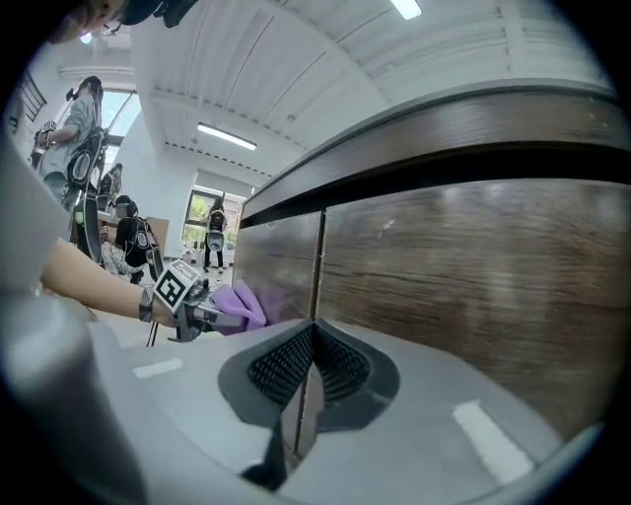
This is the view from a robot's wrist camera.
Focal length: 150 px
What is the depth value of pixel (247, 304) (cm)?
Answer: 26.0
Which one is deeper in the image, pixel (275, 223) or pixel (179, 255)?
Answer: pixel (179, 255)
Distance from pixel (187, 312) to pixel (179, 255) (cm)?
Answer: 420.0
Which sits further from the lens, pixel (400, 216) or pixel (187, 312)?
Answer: pixel (187, 312)
